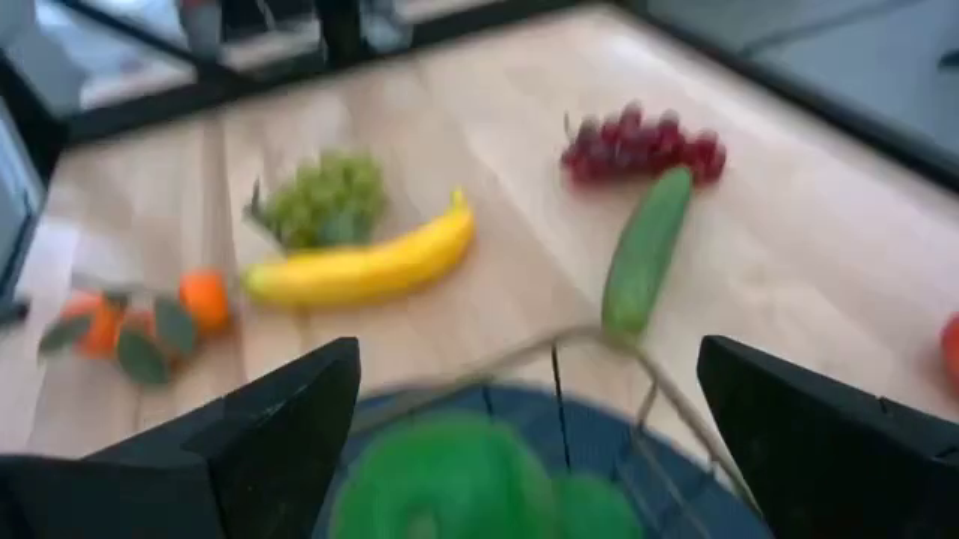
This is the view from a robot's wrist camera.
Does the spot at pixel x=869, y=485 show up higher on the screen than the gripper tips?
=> No
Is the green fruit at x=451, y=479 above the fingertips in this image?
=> No
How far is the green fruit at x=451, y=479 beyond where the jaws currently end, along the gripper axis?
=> About 1.0 centimetres
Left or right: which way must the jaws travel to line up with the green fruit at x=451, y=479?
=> Left
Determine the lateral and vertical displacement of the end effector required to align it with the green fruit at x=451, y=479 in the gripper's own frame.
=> Left: 1.9 centimetres and down: 4.6 centimetres
